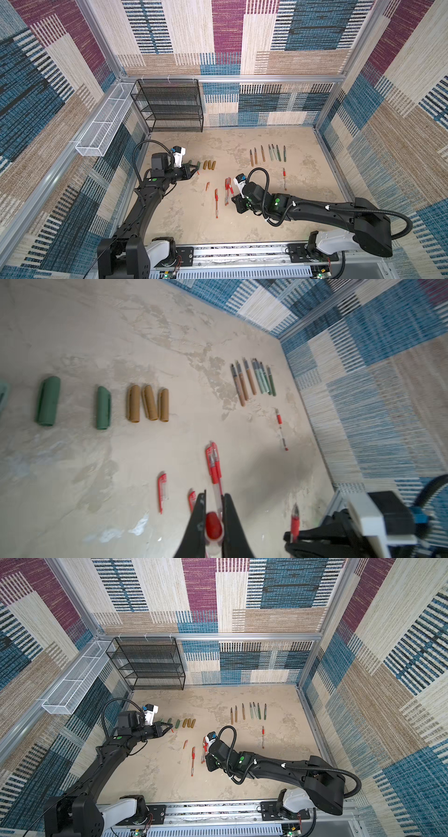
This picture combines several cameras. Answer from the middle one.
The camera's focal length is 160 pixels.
**Question:** From where this photo was taken, how far away is the small red pen cap at (214, 524) (centimeters)?
**Answer:** 7.7 centimetres

**Question:** I want to know how far the spot at (253, 418) is from the camera. Measure in centimeters.
**Answer:** 45.3 centimetres

**Question:** What depth does the camera see the spot at (306, 449) at (centimeters)?
**Answer:** 62.0 centimetres

**Question:** Is the camera closer to the spot at (62, 308) than to the spot at (371, 327)? Answer yes or no.
**Answer:** yes

**Question:** In this picture, how far from the camera is the spot at (367, 473) (centimeters)?
**Answer:** 63.4 centimetres

**Question:** So how far away from us is the spot at (140, 474) in this picture (centimeters)?
**Answer:** 23.3 centimetres

